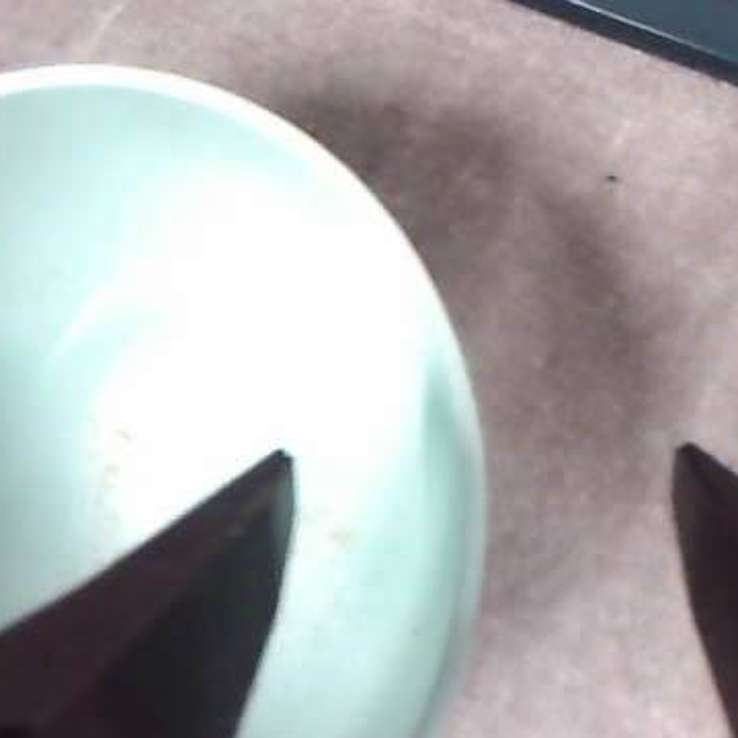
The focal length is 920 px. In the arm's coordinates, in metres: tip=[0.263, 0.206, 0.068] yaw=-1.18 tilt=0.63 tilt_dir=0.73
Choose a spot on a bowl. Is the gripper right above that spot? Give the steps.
Bowl: at (103, 288)
Spot straight below the gripper: (489, 477)
Gap right in the picture: about -0.081 m
Gap up in the picture: about 0.034 m
Picture right, in the arm's axes = (cos(yaw), sin(yaw)) = (cos(-1.18), sin(-1.18)) = (0.381, -0.925)
Picture up, in the arm's axes = (-sin(yaw), cos(yaw)) = (0.925, 0.381)
Move = gap right * picture right + gap up * picture up = -0.081 * (0.381, -0.925) + 0.034 * (0.925, 0.381) = (0.001, 0.088) m
Target = tip + move = (0.263, 0.206) + (0.001, 0.088) = (0.264, 0.294) m
Distance to move = sqrt(0.001^2 + 0.088^2) = 0.088 m
Lined up (within 0.02 m)? 0.088 >= 0.02, so no
